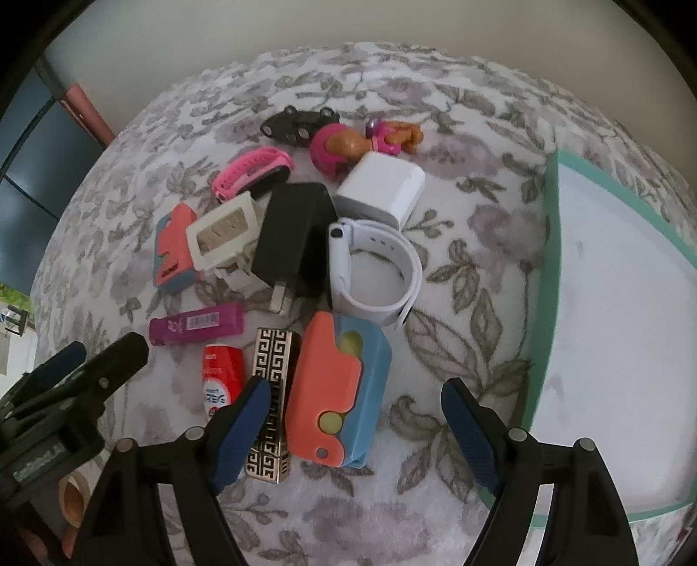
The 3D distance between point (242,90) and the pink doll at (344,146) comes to 300 millimetres.
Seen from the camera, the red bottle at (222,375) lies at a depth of 126 millimetres.
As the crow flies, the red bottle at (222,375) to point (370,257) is 107 millimetres.
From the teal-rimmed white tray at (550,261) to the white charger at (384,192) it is 104 millimetres.
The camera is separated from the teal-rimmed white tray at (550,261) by 121 millimetres.
